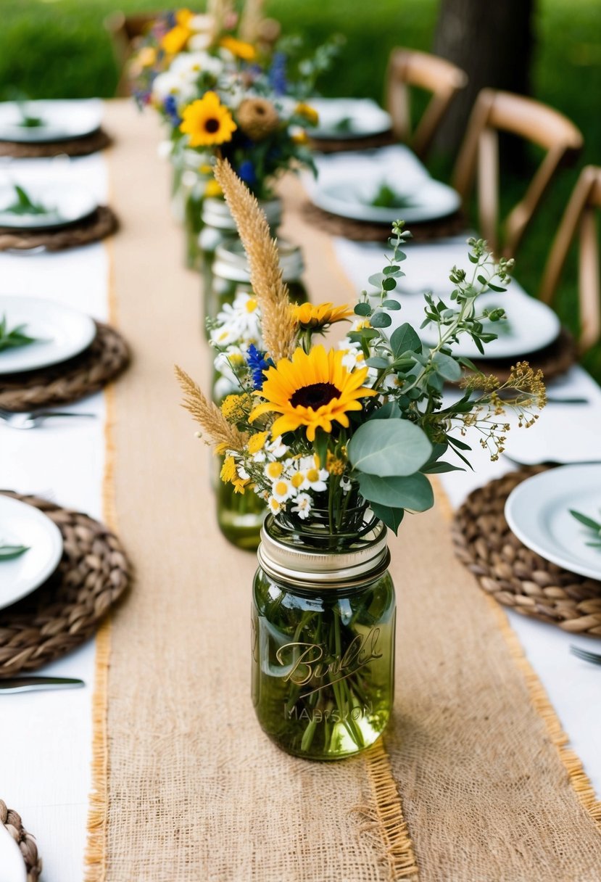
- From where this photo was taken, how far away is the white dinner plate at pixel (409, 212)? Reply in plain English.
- From where the picture was taken, the white dinner plate at pixel (409, 212) is about 2.66 metres away.
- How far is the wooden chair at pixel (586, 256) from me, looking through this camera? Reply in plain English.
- The wooden chair at pixel (586, 256) appears at a camera distance of 2.59 metres.
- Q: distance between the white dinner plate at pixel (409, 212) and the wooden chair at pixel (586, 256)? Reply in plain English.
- Taking depth into account, the white dinner plate at pixel (409, 212) and the wooden chair at pixel (586, 256) are 0.31 metres apart.
